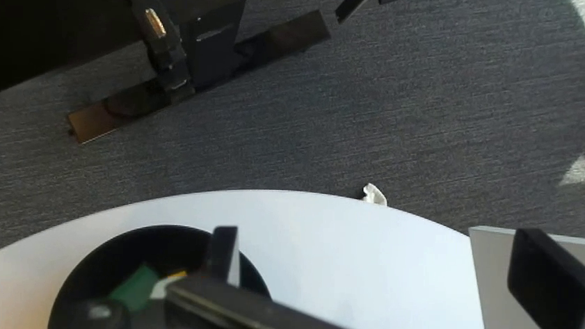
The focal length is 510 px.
What's the range from the camera to the door at (520, 291)?
A: 36.5 centimetres
B: 23.9 centimetres
C: 55.9 centimetres
D: 15.6 centimetres

D

Can you tell how far the surface at (121, 23) is from the camera?
A: 34.6 centimetres
B: 75.7 centimetres
C: 51.2 centimetres

A

whether the surface at (307, 146) is farther from the viewer than the surface at (215, 318)
A: Yes
B: No

A

Tell me how far into the scene the surface at (322, 58) sits, measured from the camera.
A: 119.9 centimetres
B: 57.5 centimetres
C: 250.1 centimetres
D: 521.8 centimetres

A

